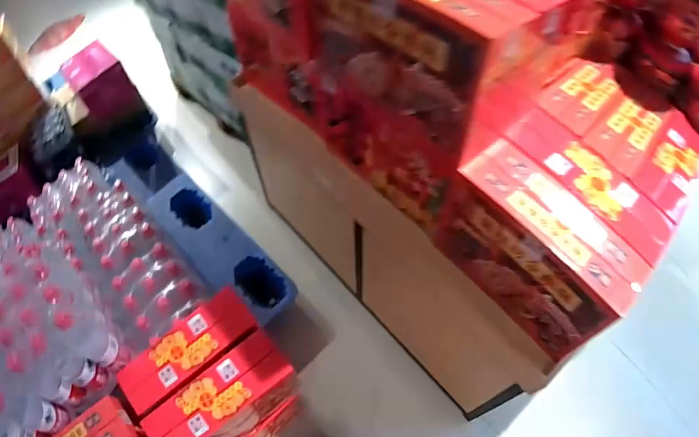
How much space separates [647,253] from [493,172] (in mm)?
335

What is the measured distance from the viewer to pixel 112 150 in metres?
1.856

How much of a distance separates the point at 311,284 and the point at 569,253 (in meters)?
1.189

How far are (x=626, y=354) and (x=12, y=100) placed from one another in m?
2.928

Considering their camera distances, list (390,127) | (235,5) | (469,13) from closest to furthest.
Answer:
(469,13)
(390,127)
(235,5)

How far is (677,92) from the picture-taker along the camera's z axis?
955 mm

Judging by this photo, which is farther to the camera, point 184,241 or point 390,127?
point 184,241

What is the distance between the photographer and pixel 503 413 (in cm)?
133.4

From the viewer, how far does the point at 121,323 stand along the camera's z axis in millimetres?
1098

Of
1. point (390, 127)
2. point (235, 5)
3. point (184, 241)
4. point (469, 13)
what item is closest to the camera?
point (469, 13)

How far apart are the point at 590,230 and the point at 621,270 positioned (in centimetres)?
8.8

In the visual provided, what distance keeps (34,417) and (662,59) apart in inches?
73.71

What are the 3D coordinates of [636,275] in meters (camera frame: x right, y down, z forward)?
(0.511, 0.085, 0.655)

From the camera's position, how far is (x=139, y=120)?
1.888 meters

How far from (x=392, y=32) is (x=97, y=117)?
1.671 metres

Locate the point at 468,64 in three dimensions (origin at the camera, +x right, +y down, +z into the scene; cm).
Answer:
(16.6, -21.8, 57.5)

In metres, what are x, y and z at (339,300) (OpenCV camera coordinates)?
(-0.038, 0.309, 1.639)

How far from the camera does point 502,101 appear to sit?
806mm

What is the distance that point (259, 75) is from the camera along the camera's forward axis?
121.5 centimetres

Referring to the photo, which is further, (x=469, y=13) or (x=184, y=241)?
(x=184, y=241)

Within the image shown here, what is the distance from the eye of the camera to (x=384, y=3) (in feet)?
2.028

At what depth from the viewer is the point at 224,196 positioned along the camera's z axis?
1.886 metres
